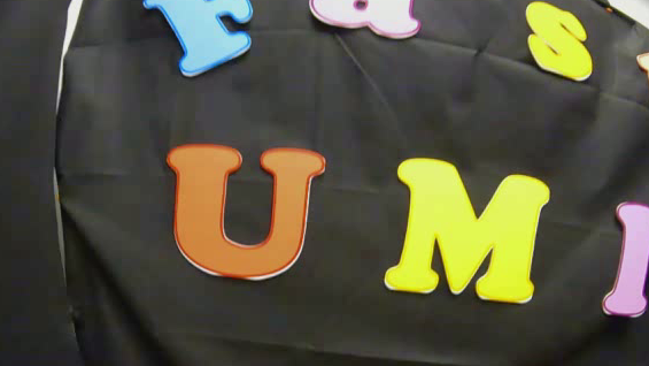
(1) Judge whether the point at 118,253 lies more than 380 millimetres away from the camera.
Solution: yes
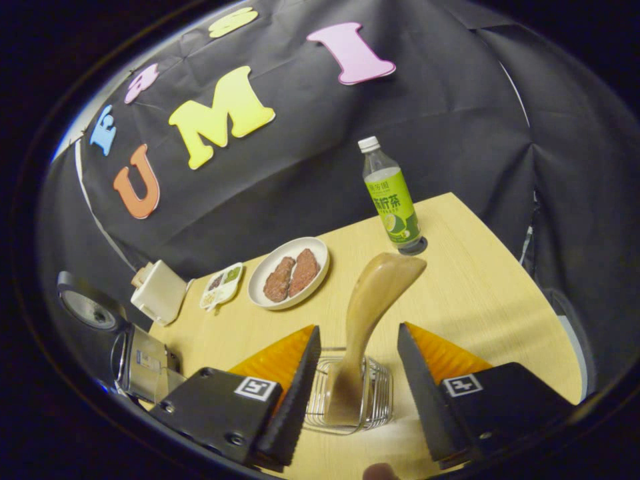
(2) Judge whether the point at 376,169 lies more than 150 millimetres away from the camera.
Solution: yes
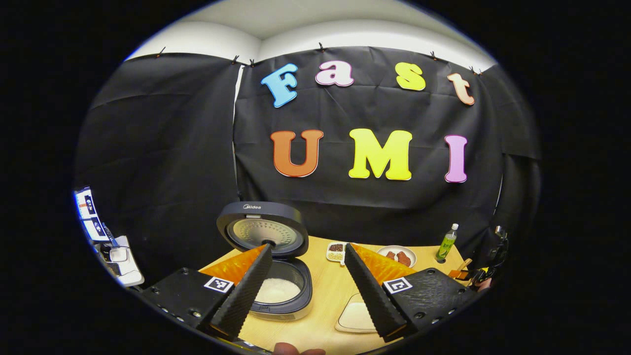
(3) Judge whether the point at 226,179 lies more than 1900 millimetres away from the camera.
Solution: no
